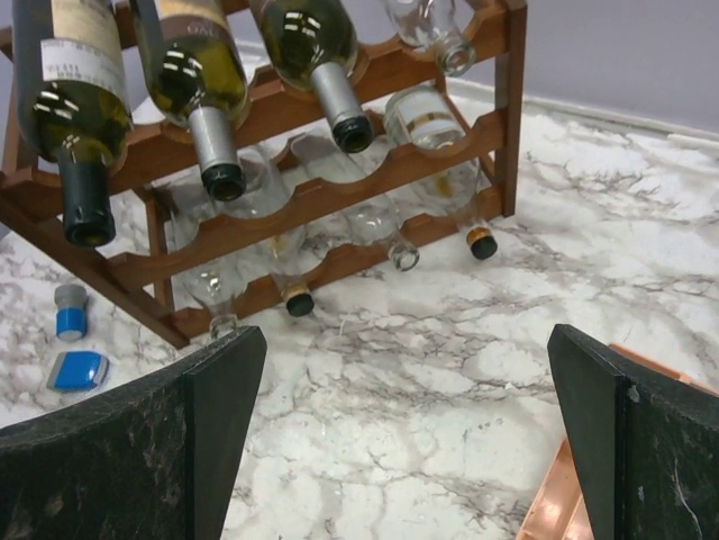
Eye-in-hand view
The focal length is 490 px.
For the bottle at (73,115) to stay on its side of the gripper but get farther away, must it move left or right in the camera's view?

left

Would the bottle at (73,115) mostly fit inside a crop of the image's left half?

yes

